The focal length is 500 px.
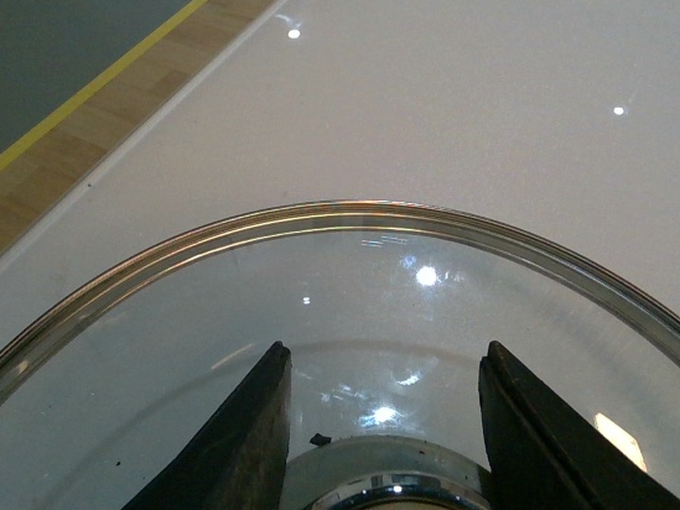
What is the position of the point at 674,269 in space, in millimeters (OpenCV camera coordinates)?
(138, 6, 203)

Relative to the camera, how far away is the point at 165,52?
64.24 inches

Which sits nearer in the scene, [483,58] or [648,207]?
[648,207]

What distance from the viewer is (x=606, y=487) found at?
0.209 feet

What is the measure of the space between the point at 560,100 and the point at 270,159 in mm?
160

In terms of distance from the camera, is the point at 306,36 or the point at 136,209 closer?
the point at 136,209

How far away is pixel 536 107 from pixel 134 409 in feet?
0.792

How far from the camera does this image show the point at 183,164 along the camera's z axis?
0.250 meters

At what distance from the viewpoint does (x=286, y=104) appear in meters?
0.274

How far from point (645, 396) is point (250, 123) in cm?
21.9

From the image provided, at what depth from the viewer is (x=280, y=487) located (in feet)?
0.285

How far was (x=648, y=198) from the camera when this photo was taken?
22.5 centimetres

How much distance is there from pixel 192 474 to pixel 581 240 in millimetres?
197

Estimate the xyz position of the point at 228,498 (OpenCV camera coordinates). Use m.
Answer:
(-0.014, 0.030, 0.062)

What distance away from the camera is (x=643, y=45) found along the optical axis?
0.963ft

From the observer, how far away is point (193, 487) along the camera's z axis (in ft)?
0.205

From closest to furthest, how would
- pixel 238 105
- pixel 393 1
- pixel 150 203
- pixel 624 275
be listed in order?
pixel 624 275
pixel 150 203
pixel 238 105
pixel 393 1

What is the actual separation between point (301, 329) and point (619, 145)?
186 millimetres

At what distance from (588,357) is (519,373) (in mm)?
113

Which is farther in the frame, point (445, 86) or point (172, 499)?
point (445, 86)

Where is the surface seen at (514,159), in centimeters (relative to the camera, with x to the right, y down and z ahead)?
(8.6, -4.7, 24.3)

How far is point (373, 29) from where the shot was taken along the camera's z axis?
315 mm

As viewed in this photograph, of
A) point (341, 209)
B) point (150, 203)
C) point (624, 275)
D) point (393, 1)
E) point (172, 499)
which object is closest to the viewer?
point (172, 499)
